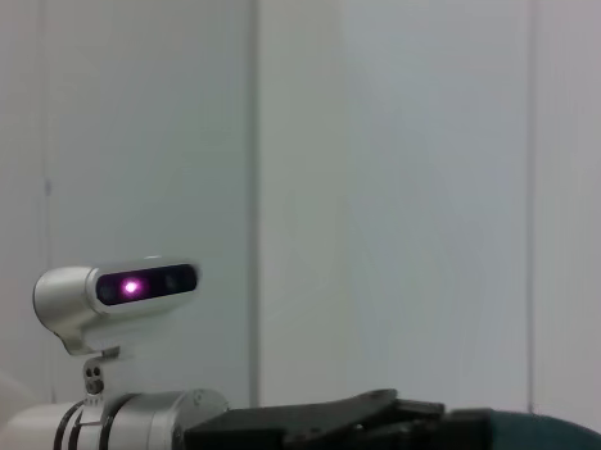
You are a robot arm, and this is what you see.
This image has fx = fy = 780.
Query: Identify whichever of the point at (518, 85) and the point at (378, 236) lies farther from the camera.
Result: I'd go with the point at (378, 236).
Query: Roughly how far is the point at (378, 236) from the point at (188, 164) in the actual scene? Give it in inches.
Result: About 20.4 inches apart.
Query: Camera-to-point at (153, 326) range? Give it in inches.
Result: That's 17.9 inches.
Query: Which is at a greater distance from the camera, the point at (107, 150) or the point at (134, 276)?
Result: Looks like the point at (107, 150).
Query: Kindly provide the distance between the point at (134, 276) and the point at (41, 148). Give it in inches.
Result: 36.0 inches or so.
Query: What distance is the point at (188, 164) from the camera at? Give it in inches.
Result: Roughly 51.9 inches.
